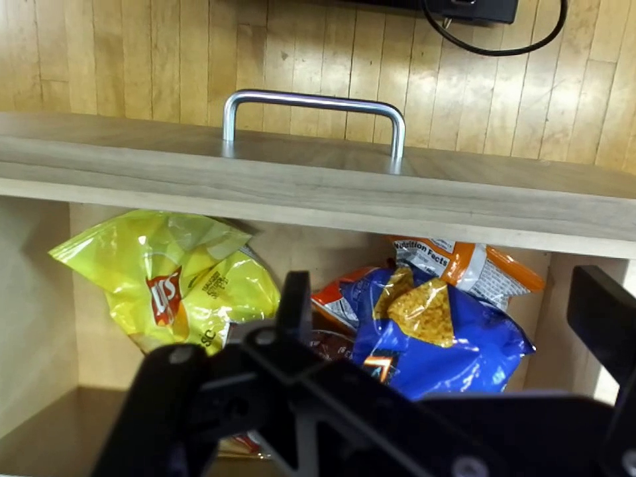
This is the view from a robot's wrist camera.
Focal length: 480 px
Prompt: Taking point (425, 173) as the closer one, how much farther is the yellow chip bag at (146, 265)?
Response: ~78 mm

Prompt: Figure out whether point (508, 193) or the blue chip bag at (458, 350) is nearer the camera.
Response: Point (508, 193)

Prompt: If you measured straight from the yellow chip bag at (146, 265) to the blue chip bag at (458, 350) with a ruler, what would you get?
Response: ~194 mm

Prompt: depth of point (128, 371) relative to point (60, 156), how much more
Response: ~154 mm

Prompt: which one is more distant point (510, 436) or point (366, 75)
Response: Point (366, 75)

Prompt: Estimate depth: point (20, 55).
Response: ~1017 mm

